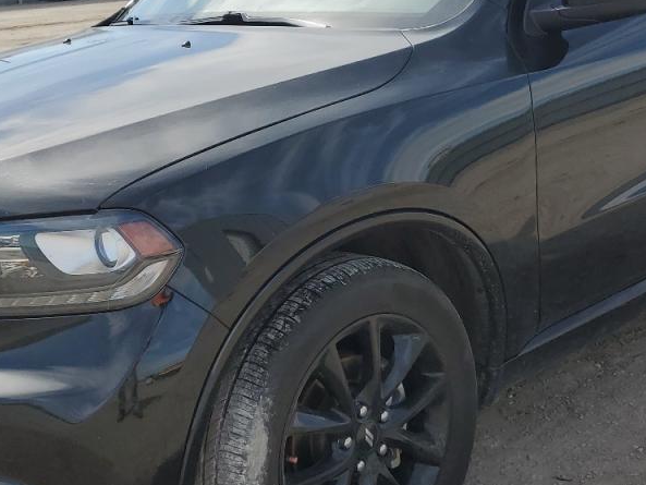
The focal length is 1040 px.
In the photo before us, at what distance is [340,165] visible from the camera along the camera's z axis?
7.96 feet

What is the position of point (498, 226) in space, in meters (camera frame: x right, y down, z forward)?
(0.48, -0.04, 2.81)

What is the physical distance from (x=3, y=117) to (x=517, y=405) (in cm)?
210

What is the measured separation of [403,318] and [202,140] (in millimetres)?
671

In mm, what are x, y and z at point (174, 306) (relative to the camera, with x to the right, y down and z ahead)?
(-302, 131, 2149)

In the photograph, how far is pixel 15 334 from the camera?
212 centimetres

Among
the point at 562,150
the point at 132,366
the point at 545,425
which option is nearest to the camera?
the point at 132,366

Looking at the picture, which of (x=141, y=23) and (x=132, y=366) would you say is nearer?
(x=132, y=366)

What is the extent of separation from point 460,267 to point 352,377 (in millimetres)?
506

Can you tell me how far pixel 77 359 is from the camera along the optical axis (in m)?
2.09

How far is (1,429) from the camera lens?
2.10 metres

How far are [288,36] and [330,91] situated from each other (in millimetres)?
531

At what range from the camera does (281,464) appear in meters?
2.34

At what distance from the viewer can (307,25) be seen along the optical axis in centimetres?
311

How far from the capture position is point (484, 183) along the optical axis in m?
2.75

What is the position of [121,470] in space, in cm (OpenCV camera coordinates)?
(-41, 46, 215)

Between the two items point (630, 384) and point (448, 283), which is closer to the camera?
point (448, 283)

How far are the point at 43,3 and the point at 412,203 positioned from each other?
110ft

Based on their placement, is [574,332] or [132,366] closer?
[132,366]

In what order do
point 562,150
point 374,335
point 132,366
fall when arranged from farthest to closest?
point 562,150 → point 374,335 → point 132,366

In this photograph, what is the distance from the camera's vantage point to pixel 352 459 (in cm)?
253

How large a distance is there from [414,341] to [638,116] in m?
1.15

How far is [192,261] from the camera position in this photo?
2167mm
